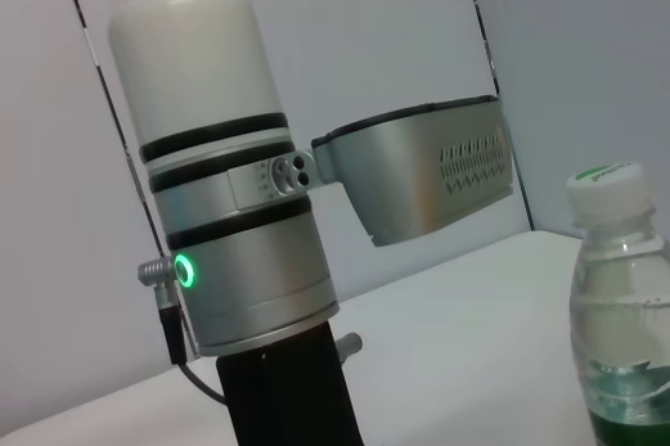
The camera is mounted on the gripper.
Width across the bottle cap, please. A rough figure will do.
=> Approx. 3 cm.
What's the z-distance of the bottle cap from the camera? A rough figure will do.
=> Approx. 31 cm.
